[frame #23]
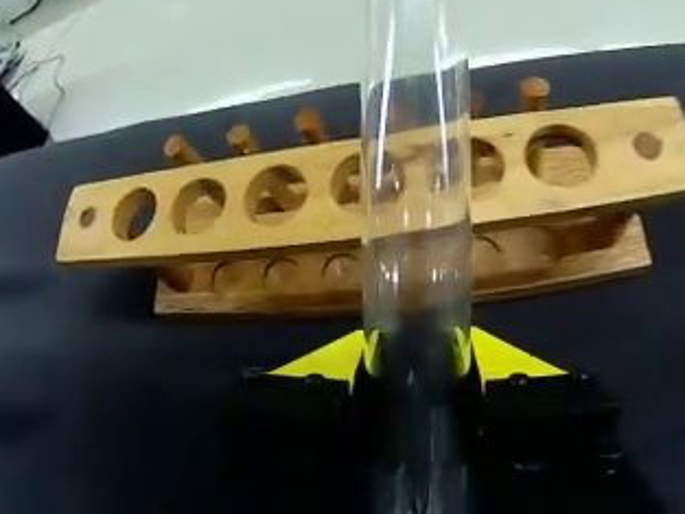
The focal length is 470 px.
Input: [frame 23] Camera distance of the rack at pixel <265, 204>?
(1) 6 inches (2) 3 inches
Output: 1
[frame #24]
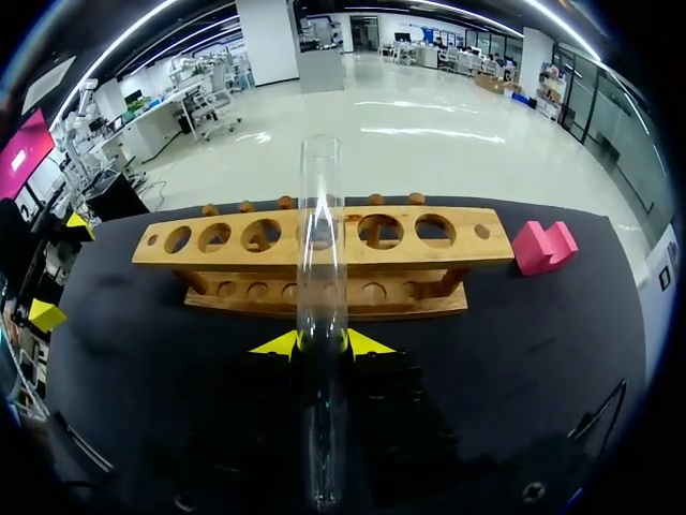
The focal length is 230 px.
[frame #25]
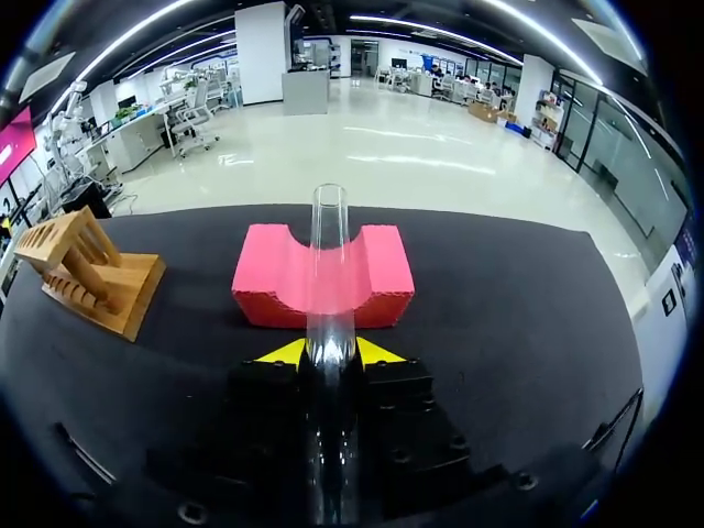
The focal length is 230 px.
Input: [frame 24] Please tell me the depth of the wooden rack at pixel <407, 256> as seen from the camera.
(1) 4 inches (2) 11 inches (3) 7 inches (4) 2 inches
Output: 1
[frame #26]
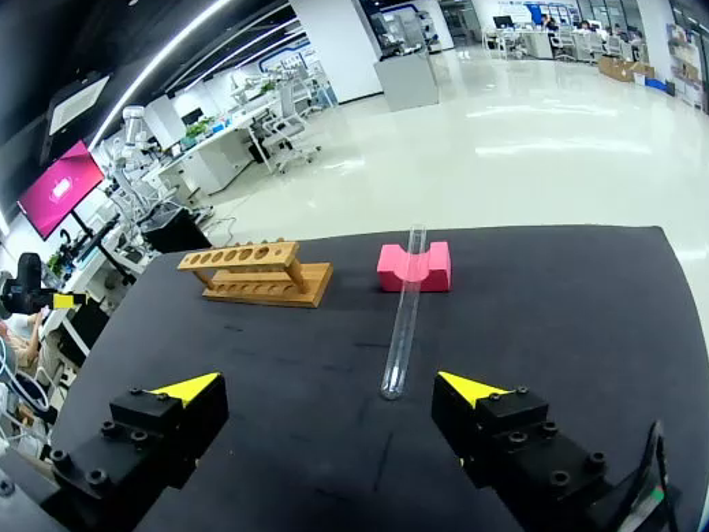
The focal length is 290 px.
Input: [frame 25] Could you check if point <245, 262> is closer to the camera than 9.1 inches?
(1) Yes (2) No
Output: 1
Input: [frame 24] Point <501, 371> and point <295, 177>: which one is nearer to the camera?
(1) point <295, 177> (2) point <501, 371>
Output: 2
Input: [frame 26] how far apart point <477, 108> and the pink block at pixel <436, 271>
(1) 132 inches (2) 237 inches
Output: 1
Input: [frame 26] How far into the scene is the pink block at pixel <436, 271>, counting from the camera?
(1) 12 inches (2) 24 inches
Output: 1
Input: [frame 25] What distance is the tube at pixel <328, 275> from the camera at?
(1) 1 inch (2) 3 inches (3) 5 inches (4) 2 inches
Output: 3
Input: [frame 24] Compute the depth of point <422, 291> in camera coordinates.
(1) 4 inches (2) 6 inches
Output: 2
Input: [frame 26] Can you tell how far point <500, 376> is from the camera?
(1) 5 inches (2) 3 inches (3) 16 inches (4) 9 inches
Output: 4
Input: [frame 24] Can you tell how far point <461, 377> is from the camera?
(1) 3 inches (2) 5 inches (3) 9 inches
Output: 2
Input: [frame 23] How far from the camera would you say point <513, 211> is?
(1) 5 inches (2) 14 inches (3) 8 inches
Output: 1
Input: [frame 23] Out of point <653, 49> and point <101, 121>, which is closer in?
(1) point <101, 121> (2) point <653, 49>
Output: 2
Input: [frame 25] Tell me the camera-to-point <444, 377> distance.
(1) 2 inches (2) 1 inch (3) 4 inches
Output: 3
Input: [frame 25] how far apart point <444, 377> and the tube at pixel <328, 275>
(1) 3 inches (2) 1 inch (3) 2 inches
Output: 1
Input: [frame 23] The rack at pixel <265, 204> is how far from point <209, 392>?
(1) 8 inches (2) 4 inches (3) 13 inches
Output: 2
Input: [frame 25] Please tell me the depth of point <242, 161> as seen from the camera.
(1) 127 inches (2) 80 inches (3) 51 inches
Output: 2
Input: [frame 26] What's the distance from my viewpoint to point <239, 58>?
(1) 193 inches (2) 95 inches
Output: 1
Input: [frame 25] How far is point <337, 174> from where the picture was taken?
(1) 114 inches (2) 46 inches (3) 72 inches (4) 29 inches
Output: 3
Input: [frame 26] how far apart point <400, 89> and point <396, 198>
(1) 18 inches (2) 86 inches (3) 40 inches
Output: 2
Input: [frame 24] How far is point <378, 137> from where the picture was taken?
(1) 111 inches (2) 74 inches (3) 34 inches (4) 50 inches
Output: 2
